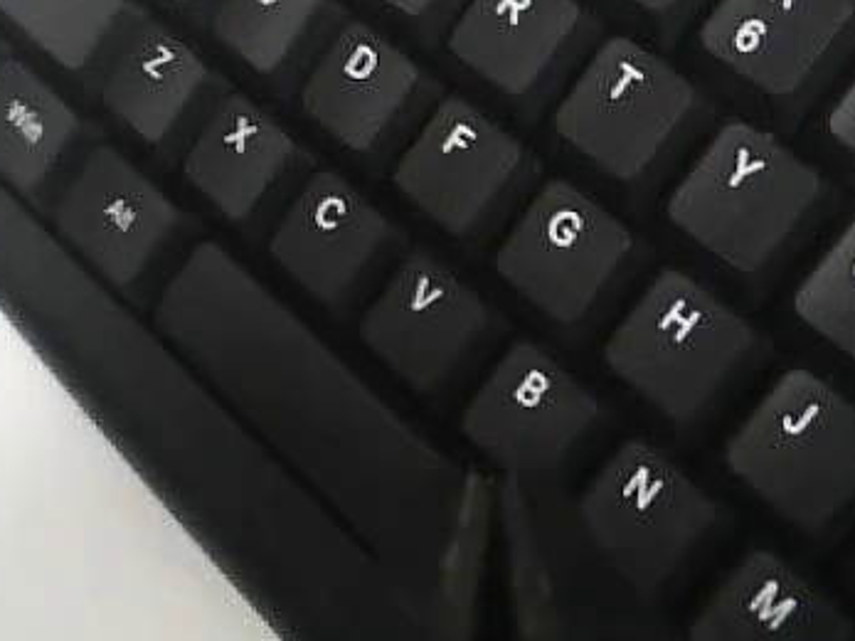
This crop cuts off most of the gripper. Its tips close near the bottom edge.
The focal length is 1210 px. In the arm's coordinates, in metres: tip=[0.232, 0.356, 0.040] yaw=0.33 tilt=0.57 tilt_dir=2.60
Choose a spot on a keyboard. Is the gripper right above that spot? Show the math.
Keyboard: pixel (737, 134)
Spot straight below the gripper: (584, 571)
Offset right in the image ≈ 0.019 m
Offset up in the image ≈ 0.054 m
Image right, in the arm's axes = (cos(yaw), sin(yaw)) = (cos(0.33), sin(0.33)) = (0.946, 0.324)
Image up, in the arm's axes = (-sin(yaw), cos(yaw)) = (-0.324, 0.946)
Move = offset right · image right + offset up · image up = 0.019 · (0.946, 0.324) + 0.054 · (-0.324, 0.946) = (0.000, 0.057) m
Target = tip + move = (0.232, 0.356) + (0.000, 0.057) = (0.232, 0.413) m
Distance to move = √(0.000² + 0.057²) = 0.057 m
Lined up (within 0.02 m)? 0.057 ≥ 0.02, so no
